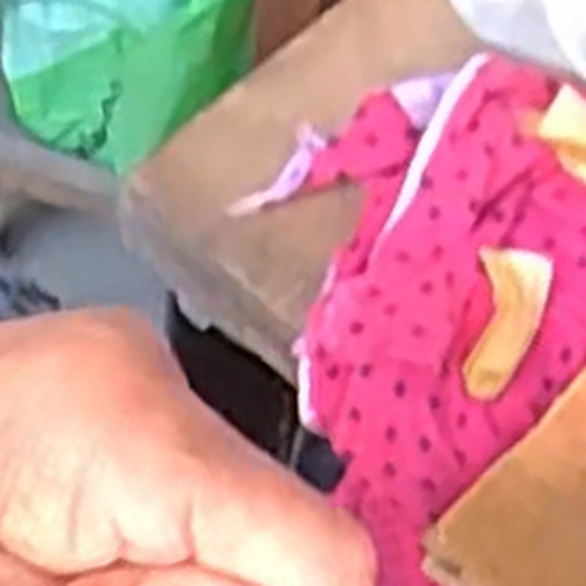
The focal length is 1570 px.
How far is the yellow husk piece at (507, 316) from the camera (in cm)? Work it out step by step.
Endpoints: (519, 249), (494, 401)
True size ≈ 4.0 cm
Size in the image = sqrt((519 - 494)^2 + (401 - 249)^2) = 154 px
Depth = focal length * true size / size in the image = 1570 * 4.0 / 154 = 40.8 cm
